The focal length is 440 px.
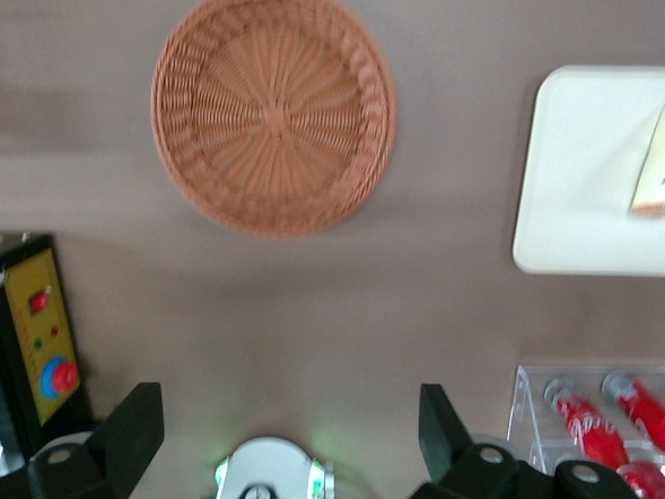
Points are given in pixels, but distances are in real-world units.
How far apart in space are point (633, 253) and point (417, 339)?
0.324m

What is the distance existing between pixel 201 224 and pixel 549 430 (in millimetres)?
628

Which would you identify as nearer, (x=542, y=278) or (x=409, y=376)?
(x=542, y=278)

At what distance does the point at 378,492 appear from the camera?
2.508 ft

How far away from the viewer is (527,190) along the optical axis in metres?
0.588

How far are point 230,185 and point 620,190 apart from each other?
1.705ft

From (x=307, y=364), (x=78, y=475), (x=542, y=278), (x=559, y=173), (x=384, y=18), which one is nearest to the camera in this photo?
(x=78, y=475)

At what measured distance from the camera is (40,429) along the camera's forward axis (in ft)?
1.956

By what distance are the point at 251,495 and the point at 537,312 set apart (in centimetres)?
49.6

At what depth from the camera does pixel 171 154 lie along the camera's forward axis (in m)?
0.543

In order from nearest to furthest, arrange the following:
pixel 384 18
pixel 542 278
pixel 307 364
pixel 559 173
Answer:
pixel 384 18 → pixel 559 173 → pixel 542 278 → pixel 307 364

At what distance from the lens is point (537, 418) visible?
69.4cm

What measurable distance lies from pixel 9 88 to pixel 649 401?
37.79 inches

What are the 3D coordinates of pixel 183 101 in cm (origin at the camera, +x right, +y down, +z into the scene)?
(-18.8, -18.7, 54.7)

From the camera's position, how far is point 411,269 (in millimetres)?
630

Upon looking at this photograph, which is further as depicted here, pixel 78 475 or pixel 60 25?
pixel 60 25

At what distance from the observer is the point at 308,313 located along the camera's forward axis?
65.7 cm

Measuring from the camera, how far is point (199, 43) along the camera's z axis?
20.37 inches

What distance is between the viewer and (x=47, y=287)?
0.610 meters

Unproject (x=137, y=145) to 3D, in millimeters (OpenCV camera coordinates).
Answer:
(-264, -141, 585)

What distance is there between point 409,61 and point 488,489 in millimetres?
536

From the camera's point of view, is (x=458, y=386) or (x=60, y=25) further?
(x=458, y=386)

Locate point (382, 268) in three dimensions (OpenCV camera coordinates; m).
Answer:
(0.071, 0.027, 0.630)
